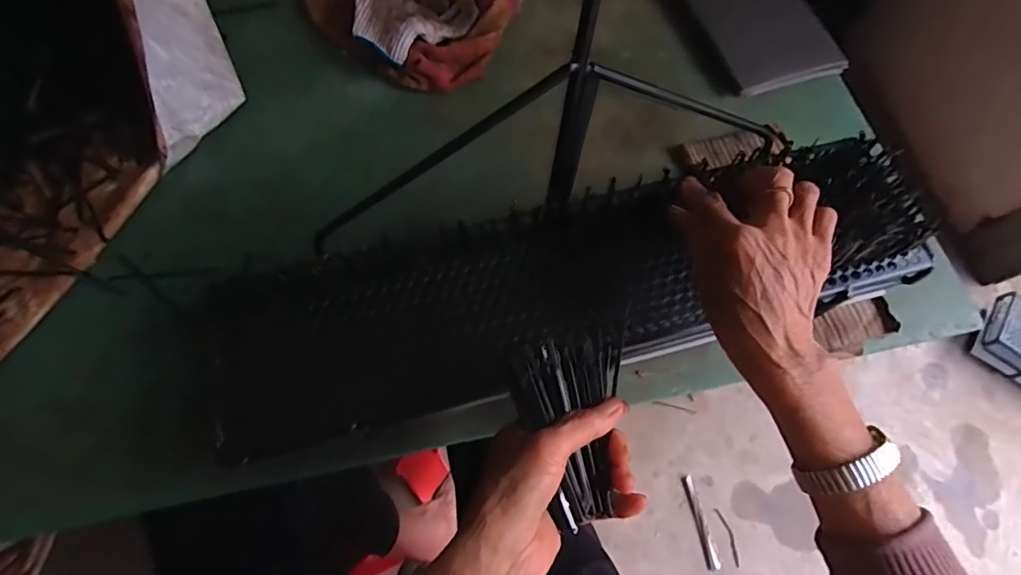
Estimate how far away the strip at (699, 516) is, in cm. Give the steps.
Edges: (686, 474), (715, 570)
Physical size ≈ 19.8 cm
Size in pixels = √((715 − 686)² + (570 − 474)²) = 100 px
Focal length ≈ 500 px
Depth = focal length × physical size / size in pixels = 500 × 19.8 / 100 = 99.0 cm
